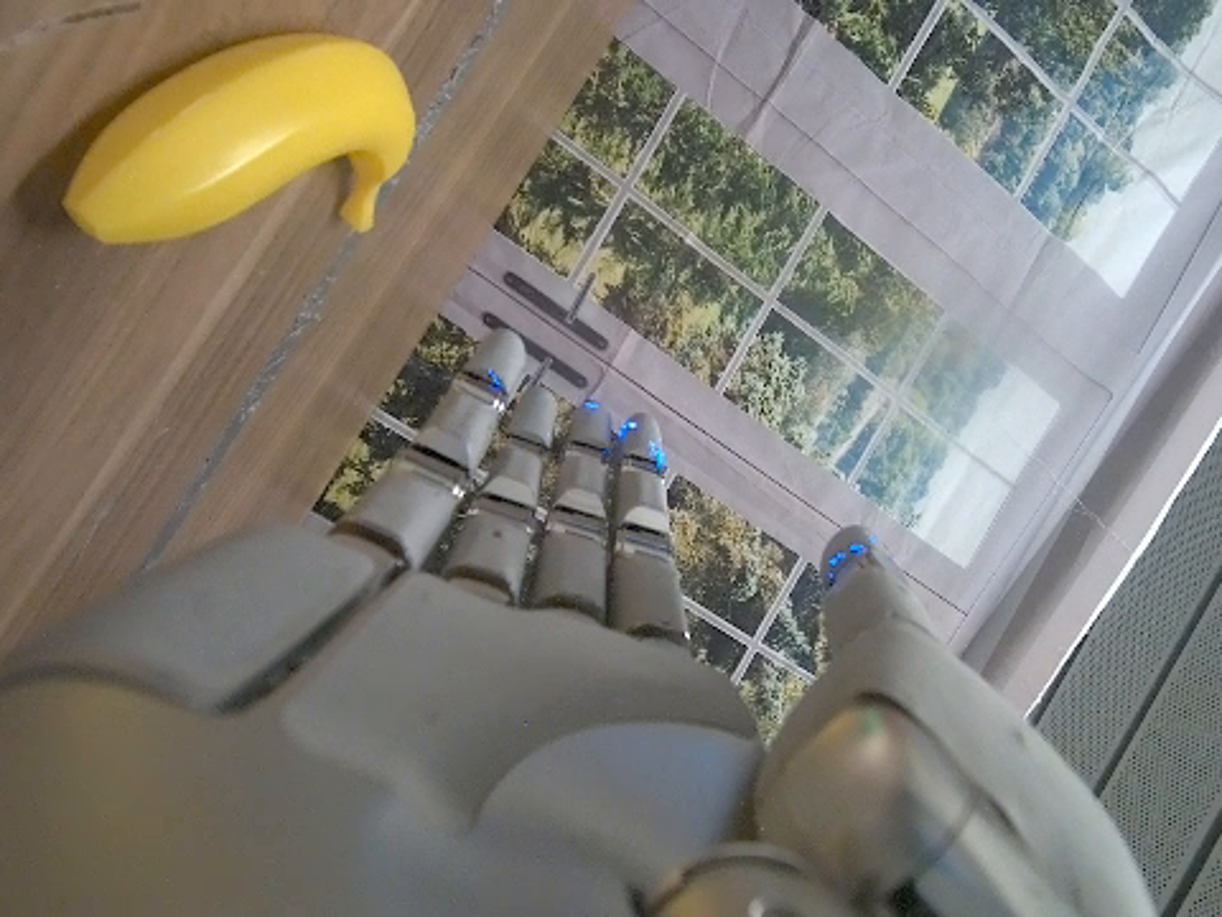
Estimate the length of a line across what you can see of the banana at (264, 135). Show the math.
True size ≈ 12.2 cm
Edge pixels: (90, 144), (415, 129)
Size in the image = √((415 - 90)² + (144 - 129)²) = 325 px
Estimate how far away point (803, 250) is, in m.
0.665
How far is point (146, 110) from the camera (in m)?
0.161
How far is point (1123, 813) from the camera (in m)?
1.189
